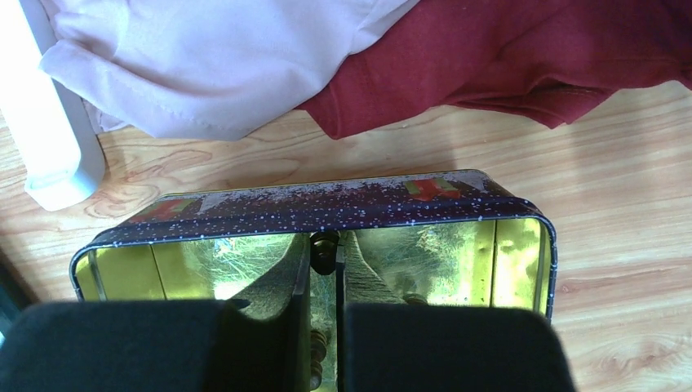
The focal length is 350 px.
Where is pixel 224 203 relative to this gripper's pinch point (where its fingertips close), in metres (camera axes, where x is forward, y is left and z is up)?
(0.013, 0.049, 0.015)

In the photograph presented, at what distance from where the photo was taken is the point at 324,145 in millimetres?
205

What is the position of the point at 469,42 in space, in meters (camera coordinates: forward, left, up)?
(0.174, -0.063, 0.075)

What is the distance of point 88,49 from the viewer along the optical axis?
6.98 inches

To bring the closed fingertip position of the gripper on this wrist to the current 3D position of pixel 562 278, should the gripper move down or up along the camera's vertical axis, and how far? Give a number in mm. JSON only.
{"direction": "down", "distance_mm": 32}

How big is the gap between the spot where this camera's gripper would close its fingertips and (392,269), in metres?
0.05

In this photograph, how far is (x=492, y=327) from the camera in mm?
32

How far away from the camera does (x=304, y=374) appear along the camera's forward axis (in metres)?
0.07

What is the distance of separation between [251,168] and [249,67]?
2.31 inches

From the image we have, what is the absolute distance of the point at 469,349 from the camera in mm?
31

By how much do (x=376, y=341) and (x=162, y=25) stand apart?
0.579ft

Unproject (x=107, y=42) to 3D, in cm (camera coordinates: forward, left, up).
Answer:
(17.5, 11.9, 7.6)

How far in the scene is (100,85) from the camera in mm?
162

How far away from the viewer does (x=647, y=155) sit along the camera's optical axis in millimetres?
207

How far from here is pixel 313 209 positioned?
14.8cm

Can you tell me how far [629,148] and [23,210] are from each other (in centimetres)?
36.1

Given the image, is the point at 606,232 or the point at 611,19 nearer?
the point at 611,19

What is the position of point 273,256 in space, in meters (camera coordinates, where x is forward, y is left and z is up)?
(0.170, 0.033, -0.030)

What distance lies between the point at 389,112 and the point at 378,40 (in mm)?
37

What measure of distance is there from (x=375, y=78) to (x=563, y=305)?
0.18m

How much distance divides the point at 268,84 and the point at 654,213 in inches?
9.36

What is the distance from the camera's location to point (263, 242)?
0.17m

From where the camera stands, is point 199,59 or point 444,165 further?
point 444,165

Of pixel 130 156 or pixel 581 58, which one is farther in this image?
pixel 130 156

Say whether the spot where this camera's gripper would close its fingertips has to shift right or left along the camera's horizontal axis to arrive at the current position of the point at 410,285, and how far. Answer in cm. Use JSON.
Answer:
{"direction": "right", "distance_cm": 4.2}
